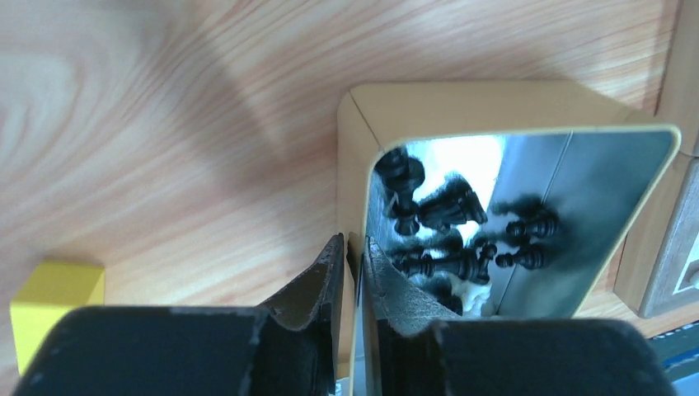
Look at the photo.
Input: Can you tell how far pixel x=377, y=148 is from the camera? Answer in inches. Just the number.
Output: 4.1
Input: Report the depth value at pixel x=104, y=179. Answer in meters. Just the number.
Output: 0.142
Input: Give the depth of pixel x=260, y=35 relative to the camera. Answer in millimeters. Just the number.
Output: 124
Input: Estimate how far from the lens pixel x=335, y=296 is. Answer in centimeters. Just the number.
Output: 9.2
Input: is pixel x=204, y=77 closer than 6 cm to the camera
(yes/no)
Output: No
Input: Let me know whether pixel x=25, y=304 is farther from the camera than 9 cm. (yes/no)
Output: Yes
